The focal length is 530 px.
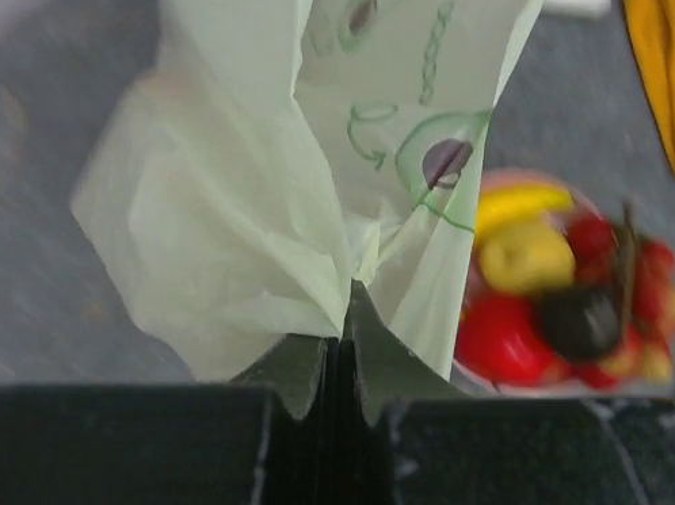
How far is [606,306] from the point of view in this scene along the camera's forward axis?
36.6 centimetres

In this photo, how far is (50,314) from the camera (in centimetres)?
45.2

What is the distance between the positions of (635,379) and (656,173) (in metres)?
0.208

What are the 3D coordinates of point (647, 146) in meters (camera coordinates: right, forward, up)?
(0.320, 0.534, 0.109)

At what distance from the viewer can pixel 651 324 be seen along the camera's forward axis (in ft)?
1.370

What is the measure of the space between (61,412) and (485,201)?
452mm

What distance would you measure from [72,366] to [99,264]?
86mm

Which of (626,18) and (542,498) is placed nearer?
(542,498)

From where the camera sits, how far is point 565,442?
0.105 ft

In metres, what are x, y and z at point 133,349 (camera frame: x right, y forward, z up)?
(-0.172, 0.454, -0.082)

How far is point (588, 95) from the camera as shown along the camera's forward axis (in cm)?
53.8

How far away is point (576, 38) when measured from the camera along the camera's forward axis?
0.548 meters

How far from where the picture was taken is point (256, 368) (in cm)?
8.8

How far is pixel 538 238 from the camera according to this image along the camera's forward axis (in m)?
0.428

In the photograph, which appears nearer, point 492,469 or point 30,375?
point 492,469

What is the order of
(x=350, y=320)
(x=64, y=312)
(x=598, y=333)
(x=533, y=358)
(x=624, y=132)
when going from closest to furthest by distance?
1. (x=350, y=320)
2. (x=598, y=333)
3. (x=533, y=358)
4. (x=64, y=312)
5. (x=624, y=132)

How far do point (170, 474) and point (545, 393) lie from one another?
0.476 metres

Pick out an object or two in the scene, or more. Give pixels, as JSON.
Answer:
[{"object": "bag", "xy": [259, 169]}]
